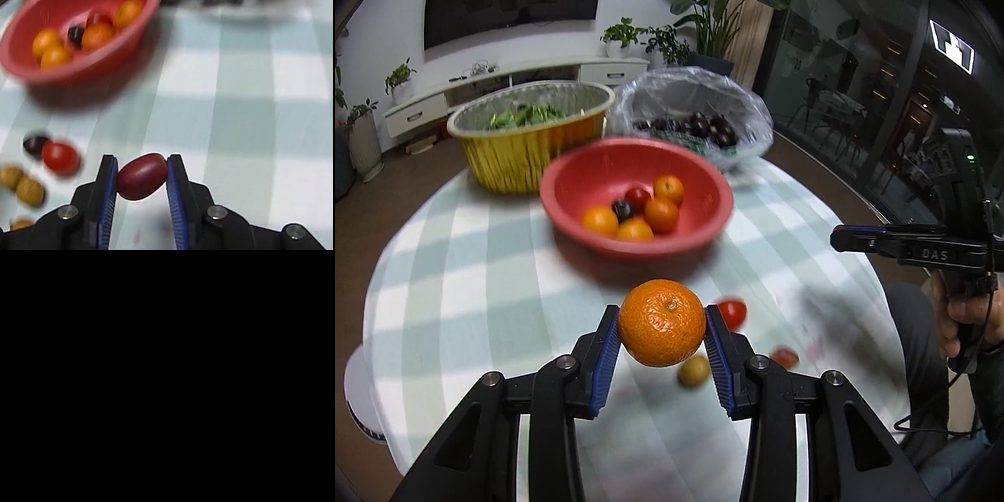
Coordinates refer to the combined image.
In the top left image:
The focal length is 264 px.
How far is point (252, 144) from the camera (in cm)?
18.9
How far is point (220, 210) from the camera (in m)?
0.078
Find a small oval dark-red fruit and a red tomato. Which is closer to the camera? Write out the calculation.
Small oval dark-red fruit: pixel (141, 176), depth: about 11.4 cm
Red tomato: pixel (60, 157), depth: about 20.3 cm
Comparison: 11.4 < 20.3
Answer: small oval dark-red fruit
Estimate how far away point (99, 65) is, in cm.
23.7
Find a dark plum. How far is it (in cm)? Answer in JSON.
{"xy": [34, 145], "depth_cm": 22.1}
